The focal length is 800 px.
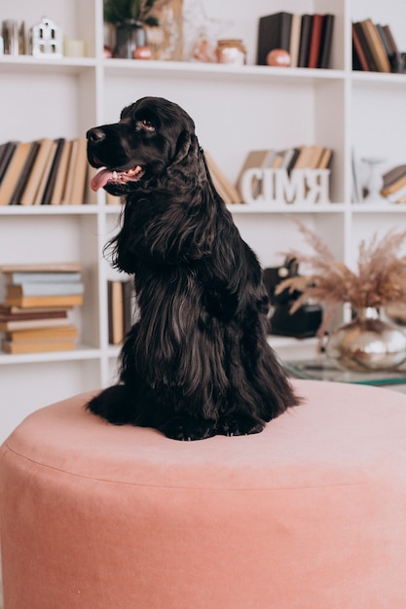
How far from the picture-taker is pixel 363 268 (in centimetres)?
249

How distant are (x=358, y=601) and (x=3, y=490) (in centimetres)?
54

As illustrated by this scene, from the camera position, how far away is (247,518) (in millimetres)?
999

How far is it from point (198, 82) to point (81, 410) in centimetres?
210

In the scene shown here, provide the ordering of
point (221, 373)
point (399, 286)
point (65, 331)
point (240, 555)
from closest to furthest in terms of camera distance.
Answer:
point (240, 555)
point (221, 373)
point (399, 286)
point (65, 331)

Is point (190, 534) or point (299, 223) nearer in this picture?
point (190, 534)

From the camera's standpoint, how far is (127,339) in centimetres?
128

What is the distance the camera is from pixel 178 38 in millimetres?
3039

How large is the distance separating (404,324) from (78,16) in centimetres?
177

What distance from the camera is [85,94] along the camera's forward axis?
295cm

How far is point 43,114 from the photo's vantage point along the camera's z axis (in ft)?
9.89

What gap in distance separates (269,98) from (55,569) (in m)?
2.58

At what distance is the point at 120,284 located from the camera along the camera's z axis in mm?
2920

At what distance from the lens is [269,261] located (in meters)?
3.37

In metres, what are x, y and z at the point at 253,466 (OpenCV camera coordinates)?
(0.07, 0.21, 1.05)

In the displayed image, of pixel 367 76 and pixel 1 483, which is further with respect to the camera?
pixel 367 76

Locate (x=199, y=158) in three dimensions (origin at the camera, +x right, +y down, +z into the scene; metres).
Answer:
(-0.01, -0.21, 1.13)

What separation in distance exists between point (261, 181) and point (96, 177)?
205cm

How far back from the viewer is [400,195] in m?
3.39

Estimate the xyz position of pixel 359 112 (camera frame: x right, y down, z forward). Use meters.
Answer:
(0.68, -0.83, 3.48)

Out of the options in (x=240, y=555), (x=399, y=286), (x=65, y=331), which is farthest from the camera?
(x=65, y=331)

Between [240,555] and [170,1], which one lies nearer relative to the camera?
[240,555]

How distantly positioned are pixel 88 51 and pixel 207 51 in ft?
1.61
